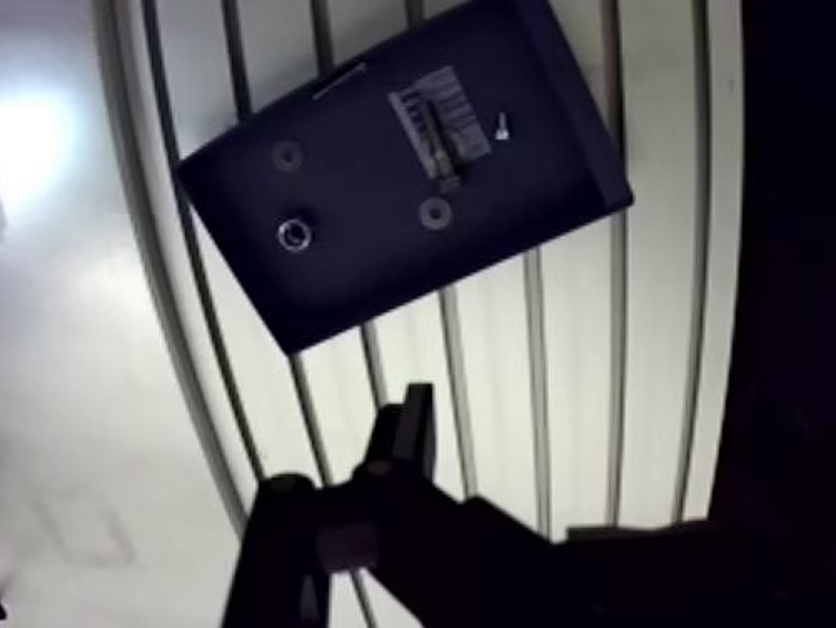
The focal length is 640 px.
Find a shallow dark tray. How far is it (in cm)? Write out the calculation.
Position in the image: (543, 132)
Endpoints: (350, 61), (450, 283)
Size in the image = sqrt((450 - 350)^2 + (283 - 61)^2) = 243 px
True size ≈ 12.8 cm
Distance from the camera = focal length * true size / size in the image = 640 * 12.8 / 243 = 33.7 cm
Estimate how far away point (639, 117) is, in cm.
32.4
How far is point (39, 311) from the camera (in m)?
0.36
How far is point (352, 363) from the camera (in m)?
0.39
